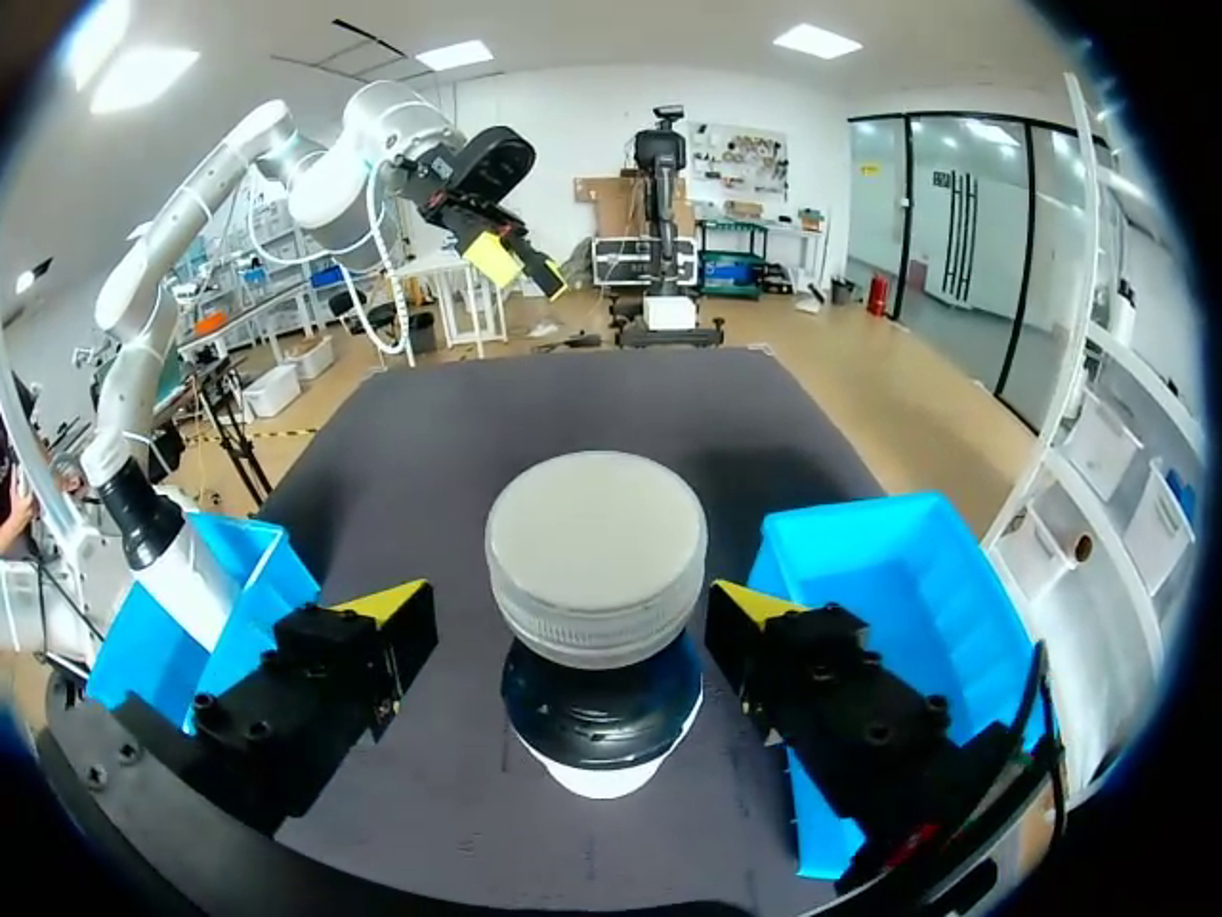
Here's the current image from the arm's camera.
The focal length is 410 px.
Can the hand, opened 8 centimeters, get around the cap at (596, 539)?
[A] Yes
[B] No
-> A
